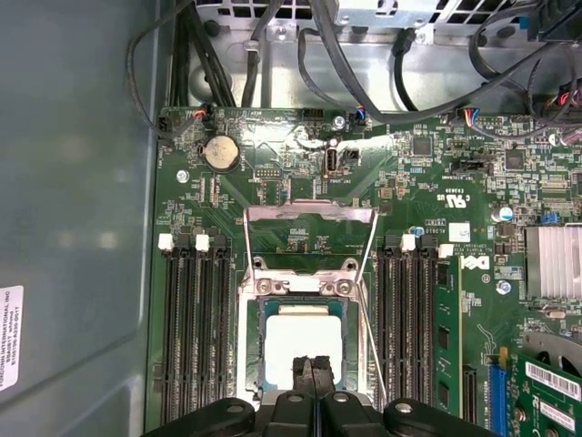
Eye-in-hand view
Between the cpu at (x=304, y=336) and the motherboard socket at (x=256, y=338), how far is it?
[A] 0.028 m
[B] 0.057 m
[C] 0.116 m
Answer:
A
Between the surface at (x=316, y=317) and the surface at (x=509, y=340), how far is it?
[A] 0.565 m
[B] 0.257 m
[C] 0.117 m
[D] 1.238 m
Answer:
C
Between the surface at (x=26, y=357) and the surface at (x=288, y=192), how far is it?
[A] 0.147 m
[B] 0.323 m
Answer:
A
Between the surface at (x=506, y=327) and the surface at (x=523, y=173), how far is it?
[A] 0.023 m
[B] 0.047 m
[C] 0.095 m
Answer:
C
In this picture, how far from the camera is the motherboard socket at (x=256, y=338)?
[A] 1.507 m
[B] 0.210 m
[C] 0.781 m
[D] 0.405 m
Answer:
B
